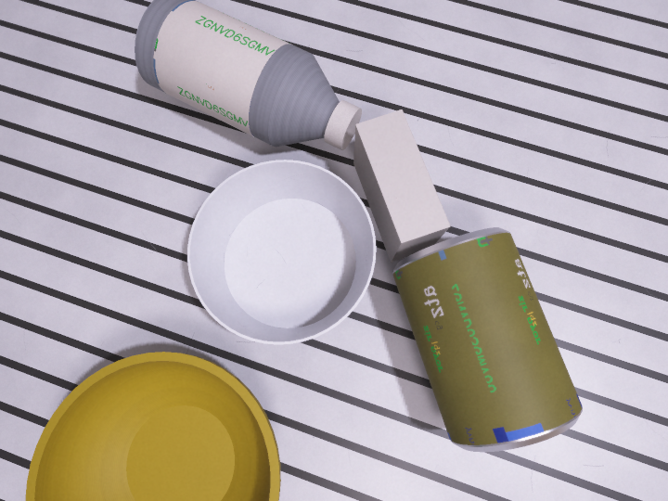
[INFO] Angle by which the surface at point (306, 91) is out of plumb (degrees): 56 deg
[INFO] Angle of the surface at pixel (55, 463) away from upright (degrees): 16 deg
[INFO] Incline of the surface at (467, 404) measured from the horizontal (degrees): 47 deg
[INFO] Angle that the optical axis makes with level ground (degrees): 78 deg
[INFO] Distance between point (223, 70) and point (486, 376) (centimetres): 23 centimetres
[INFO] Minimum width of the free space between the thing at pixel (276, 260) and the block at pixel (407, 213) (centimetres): 1 centimetre
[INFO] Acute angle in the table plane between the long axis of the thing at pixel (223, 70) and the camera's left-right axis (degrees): 28 deg
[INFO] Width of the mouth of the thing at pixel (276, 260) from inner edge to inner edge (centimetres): 11 centimetres
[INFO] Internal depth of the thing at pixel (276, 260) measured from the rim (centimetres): 4 centimetres
